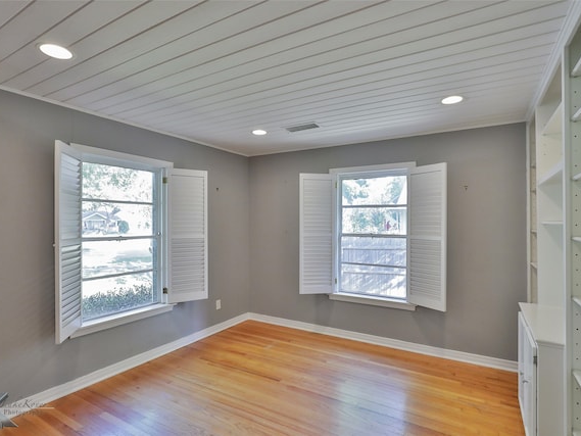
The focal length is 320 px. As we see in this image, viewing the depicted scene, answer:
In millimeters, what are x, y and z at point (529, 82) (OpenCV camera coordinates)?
(1647, -936, 2144)

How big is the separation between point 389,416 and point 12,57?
342 centimetres

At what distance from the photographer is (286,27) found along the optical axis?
1533 mm

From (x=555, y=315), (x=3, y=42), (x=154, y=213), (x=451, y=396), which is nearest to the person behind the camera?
(x=3, y=42)

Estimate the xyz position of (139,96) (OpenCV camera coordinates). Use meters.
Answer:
(-1.17, -0.94, 2.46)

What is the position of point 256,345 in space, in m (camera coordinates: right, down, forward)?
(-0.39, 1.49, 3.70)

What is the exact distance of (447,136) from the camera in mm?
3325

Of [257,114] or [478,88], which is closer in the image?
[478,88]

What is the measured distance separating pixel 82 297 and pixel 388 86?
307 cm

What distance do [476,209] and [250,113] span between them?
243 cm

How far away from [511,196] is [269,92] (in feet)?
8.25

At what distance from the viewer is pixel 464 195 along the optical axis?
3248mm

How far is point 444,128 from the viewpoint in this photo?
3.24 metres

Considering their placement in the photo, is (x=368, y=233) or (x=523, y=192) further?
(x=368, y=233)

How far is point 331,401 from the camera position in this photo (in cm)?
254

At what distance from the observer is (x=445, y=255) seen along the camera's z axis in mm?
3111

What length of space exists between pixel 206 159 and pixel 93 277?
72.2 inches

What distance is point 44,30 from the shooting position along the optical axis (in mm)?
1584

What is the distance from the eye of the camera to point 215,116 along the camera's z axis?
2.92 m

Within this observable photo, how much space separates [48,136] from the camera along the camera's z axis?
101 inches

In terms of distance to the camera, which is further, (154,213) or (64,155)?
(154,213)

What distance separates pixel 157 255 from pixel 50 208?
115 centimetres

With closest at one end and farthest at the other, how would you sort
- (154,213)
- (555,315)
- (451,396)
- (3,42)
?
1. (3,42)
2. (555,315)
3. (451,396)
4. (154,213)
